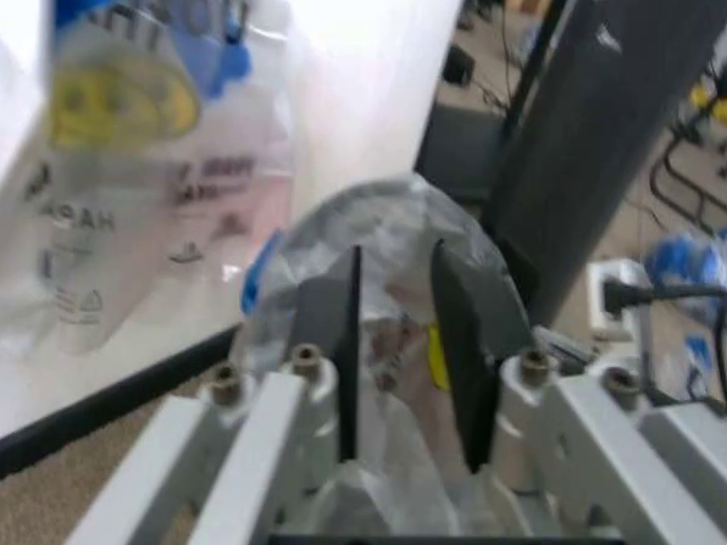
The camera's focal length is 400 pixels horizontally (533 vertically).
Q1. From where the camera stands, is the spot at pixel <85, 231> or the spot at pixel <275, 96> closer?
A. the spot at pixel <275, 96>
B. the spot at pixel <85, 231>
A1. B

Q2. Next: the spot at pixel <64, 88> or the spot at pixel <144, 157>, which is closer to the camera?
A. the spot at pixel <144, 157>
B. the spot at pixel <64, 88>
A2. B

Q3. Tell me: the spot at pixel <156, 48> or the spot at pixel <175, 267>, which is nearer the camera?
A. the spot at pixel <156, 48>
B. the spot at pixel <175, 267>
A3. A

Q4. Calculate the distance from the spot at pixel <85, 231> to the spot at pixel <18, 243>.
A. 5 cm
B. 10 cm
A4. A

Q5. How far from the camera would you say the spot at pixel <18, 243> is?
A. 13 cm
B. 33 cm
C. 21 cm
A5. B

